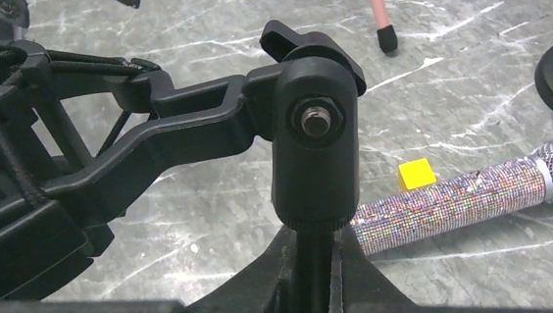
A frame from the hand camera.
The depth of the surface at 115,308 is 3.5 cm.
From the viewpoint of this photo, the surface at 477,102 is 39.1 cm away.
Seen from the camera, the surface at 391,239 lies at a depth of 30.8 cm.
In camera coordinates, the surface at 466,250 has a depth of 31.6 cm.
The surface at 482,75 is at a depth of 40.8 cm.
Looking at the surface at 497,296 and the surface at 411,73, the camera sits closer to the surface at 497,296.
The 3D distance between the surface at 391,239 and the surface at 497,296 comes to 8.9 cm.
